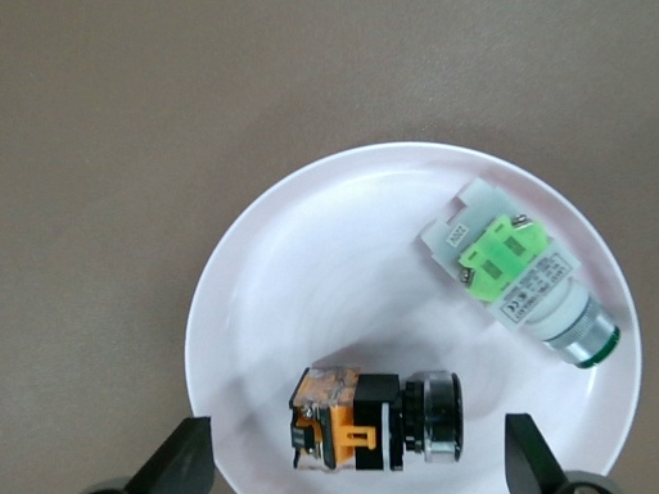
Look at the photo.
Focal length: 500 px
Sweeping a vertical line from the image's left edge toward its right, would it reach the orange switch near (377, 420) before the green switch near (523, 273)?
yes
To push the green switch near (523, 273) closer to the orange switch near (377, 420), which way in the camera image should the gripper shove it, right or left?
left
